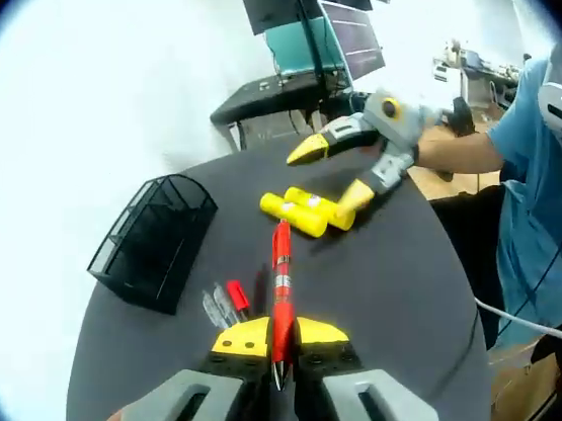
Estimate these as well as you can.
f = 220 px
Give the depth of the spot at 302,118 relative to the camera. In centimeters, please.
Around 126.8 centimeters.
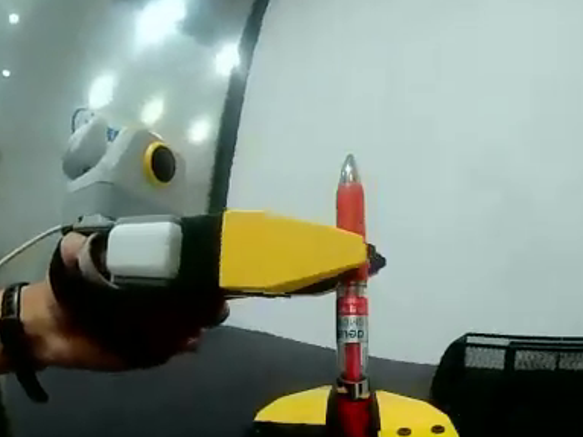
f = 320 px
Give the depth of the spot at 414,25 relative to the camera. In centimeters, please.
Around 74.0 centimeters.
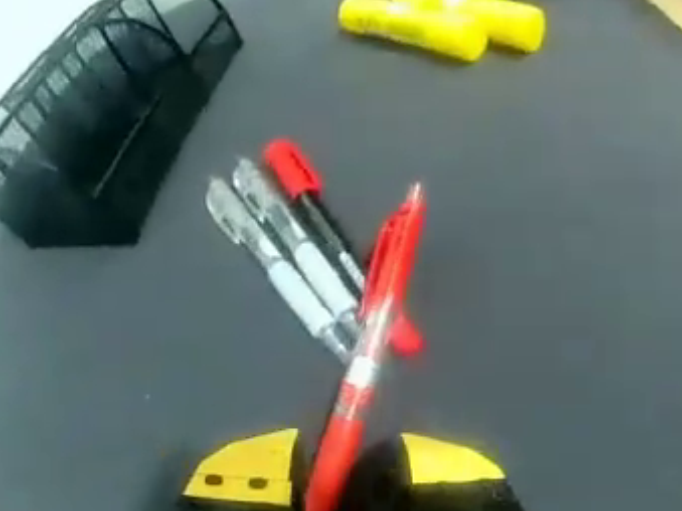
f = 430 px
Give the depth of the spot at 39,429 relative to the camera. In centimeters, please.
Around 17.8 centimeters.
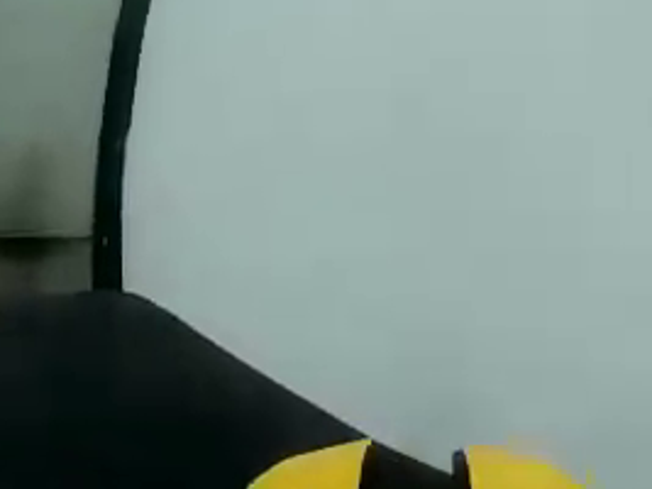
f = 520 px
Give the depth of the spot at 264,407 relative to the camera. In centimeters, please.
Around 52.6 centimeters.
